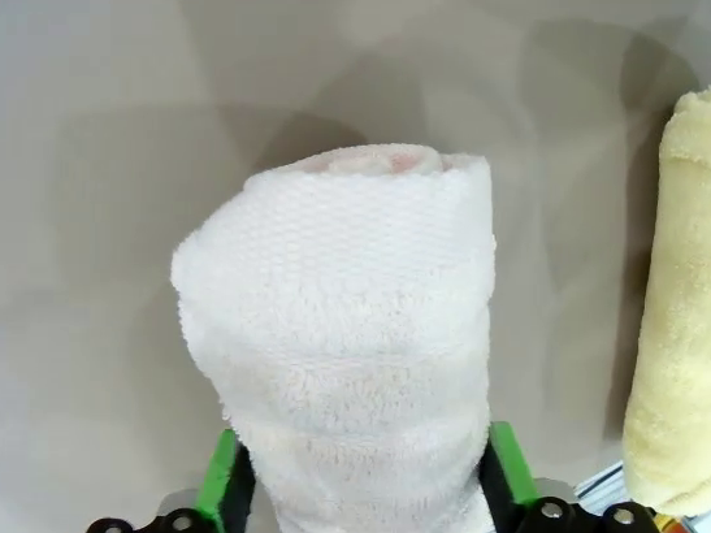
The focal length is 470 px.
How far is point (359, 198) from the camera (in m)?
0.085
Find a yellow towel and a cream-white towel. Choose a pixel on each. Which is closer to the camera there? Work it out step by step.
Yellow towel: pixel (705, 373), depth: about 15.8 cm
Cream-white towel: pixel (336, 286), depth: about 8.8 cm
Compare the depths: 8.8 < 15.8
Closer: cream-white towel
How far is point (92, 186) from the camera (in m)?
0.121
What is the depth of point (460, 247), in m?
0.093
